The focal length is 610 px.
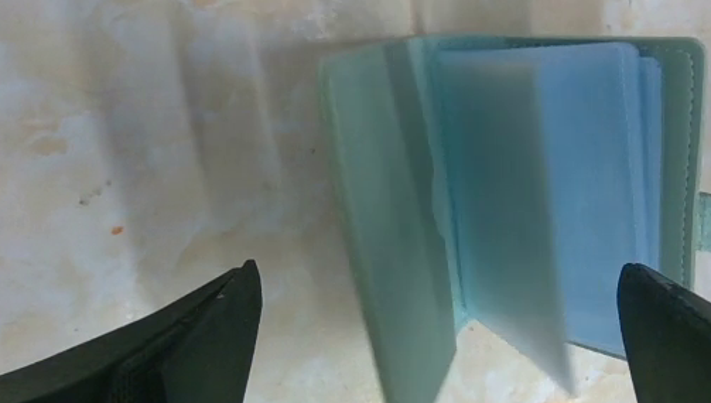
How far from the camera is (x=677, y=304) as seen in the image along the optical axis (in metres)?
0.107

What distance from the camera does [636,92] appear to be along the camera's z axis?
0.483 ft

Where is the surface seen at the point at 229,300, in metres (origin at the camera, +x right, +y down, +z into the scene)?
(-0.025, 0.020, 0.129)

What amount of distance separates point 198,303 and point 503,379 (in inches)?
6.33

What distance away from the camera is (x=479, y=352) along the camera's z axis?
0.767ft

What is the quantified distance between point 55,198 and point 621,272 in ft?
0.464

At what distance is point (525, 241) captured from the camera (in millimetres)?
163

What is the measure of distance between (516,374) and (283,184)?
0.130 m

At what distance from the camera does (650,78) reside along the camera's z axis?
147 millimetres

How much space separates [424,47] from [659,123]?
7.3cm

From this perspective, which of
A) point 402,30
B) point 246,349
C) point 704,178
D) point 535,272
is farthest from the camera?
point 704,178

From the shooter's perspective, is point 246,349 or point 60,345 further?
point 60,345

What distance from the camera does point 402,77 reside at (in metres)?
0.174

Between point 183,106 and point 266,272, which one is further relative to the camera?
point 266,272

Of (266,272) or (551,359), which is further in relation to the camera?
(266,272)

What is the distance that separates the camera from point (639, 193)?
0.490ft

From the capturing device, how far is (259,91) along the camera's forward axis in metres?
0.176

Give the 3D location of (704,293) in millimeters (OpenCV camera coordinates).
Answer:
(177, 47, 289)

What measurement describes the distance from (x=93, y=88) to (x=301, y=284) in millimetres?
80

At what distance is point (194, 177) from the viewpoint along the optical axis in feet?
0.574

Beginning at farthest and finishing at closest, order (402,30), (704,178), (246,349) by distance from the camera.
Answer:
(704,178) → (402,30) → (246,349)

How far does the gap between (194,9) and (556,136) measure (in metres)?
0.099

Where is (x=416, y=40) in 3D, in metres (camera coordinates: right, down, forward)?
(0.019, -0.049, 0.186)
